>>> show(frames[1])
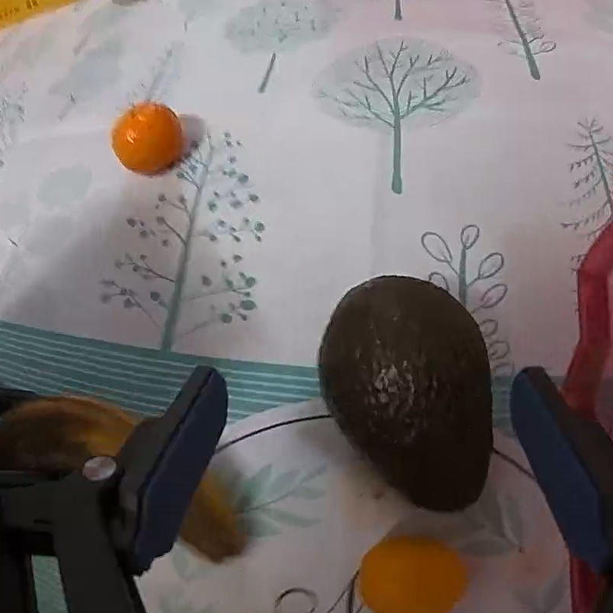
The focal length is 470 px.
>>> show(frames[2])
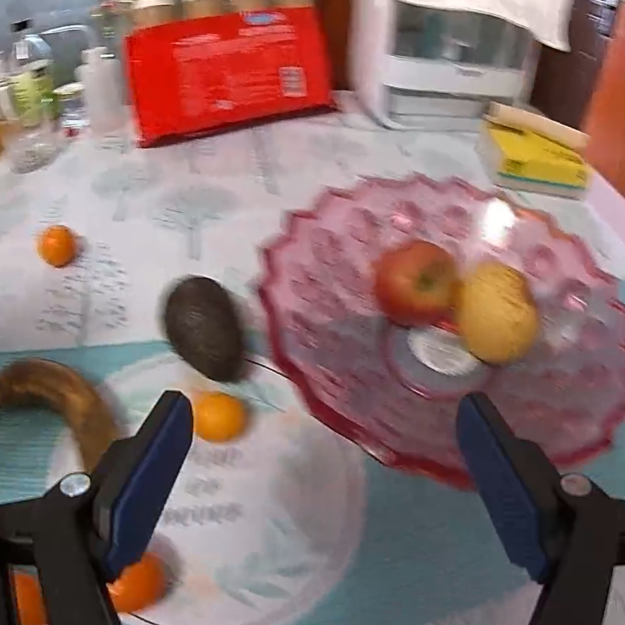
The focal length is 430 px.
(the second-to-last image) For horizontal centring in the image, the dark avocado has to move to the left.
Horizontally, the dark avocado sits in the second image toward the left.
